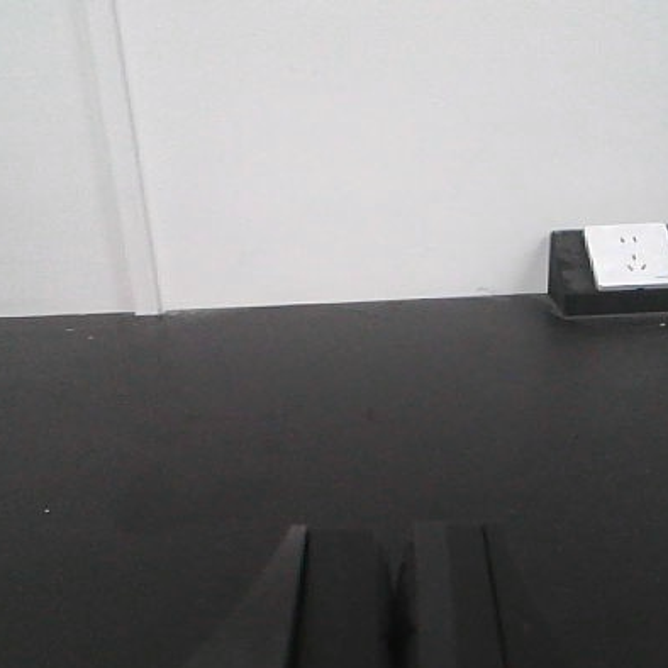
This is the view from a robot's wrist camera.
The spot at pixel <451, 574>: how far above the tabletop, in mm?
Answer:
approx. 186 millimetres
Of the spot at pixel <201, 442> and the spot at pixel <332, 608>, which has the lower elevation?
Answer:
the spot at pixel <201, 442>
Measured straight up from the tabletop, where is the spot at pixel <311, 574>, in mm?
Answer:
approx. 186 millimetres
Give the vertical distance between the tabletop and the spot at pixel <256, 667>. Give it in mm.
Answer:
approx. 188 millimetres
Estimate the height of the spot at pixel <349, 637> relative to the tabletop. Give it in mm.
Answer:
approx. 185 millimetres
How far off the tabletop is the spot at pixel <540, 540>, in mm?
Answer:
approx. 0 millimetres
